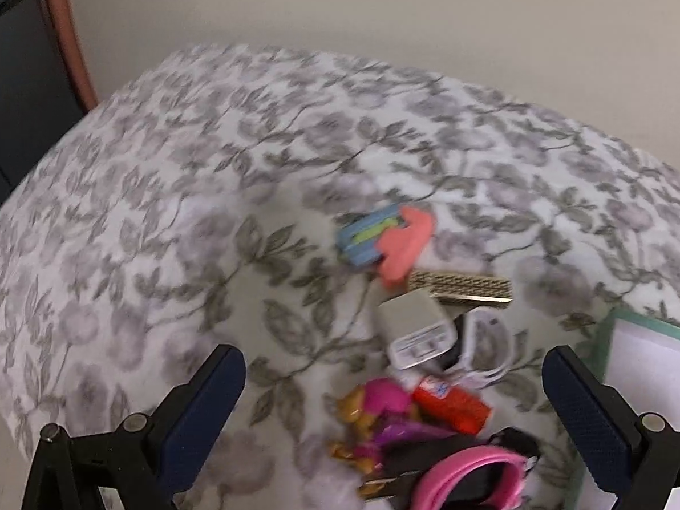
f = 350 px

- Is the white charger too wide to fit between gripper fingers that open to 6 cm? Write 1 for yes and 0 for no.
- 0
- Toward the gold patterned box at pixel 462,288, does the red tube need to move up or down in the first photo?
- Up.
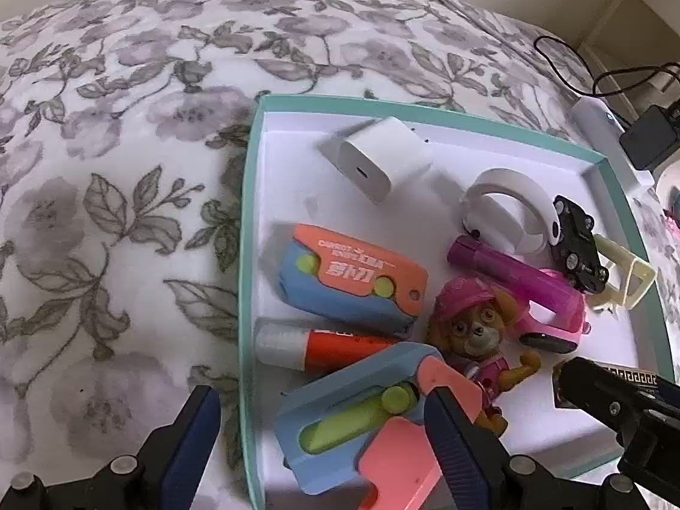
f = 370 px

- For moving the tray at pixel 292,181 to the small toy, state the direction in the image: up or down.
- Down.
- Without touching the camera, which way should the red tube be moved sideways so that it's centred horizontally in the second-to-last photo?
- Left.
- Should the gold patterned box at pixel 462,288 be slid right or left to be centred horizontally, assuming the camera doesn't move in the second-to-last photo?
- Left.
